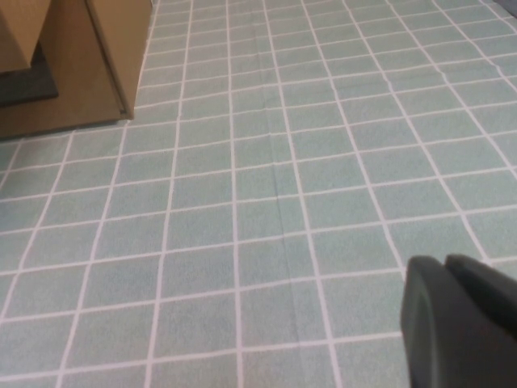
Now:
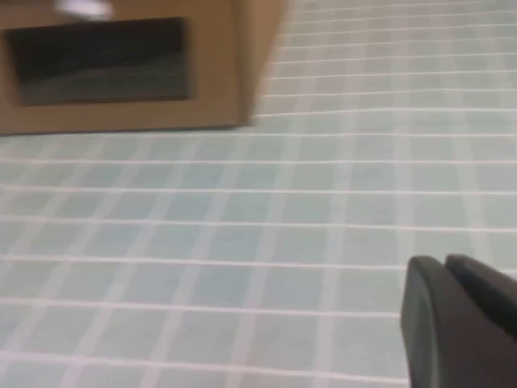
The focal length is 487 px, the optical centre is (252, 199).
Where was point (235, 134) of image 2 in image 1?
[115, 129]
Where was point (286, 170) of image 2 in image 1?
[174, 157]
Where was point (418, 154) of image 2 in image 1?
[298, 123]
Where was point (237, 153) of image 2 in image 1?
[120, 147]
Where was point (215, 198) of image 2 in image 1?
[104, 195]
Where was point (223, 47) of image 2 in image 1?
[85, 38]
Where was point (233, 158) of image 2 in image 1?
[116, 152]
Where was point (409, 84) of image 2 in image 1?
[279, 61]
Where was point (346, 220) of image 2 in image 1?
[241, 193]
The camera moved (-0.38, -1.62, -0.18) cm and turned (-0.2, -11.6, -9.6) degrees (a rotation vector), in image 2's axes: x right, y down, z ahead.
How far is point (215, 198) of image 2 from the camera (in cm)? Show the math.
Same point in image 1: (104, 195)
Lens distortion: small
Without the rotation = (104, 195) rotated by (0.2, 11.6, 9.6) degrees = (209, 178)
Disparity in y = 178 - 198 = -20 px
Pixels from centre = 178 - 199 = -21 px
Depth = (focal length · move down - pixels from centre · move ahead) / disparity = (487 · (-1.62) - (-21) · (-0.18)) / (-20) = (-788.94 - 3.78) / (-20) = -792.72 / (-20) = 39.6 cm
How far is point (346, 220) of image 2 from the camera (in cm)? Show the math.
Same point in image 1: (241, 193)
Lens distortion: small
Without the rotation = (241, 193) rotated by (0.2, 11.6, 9.6) degrees = (341, 198)
Disparity in y = 198 - 220 = -22 px
Pixels from centre = 198 - 199 = -1 px
Depth = (focal length · move down - pixels from centre · move ahead) / disparity = (487 · (-1.62) - (-1) · (-0.18)) / (-22) = (-788.94 - 0.18) / (-22) = -789.12 / (-22) = 35.9 cm
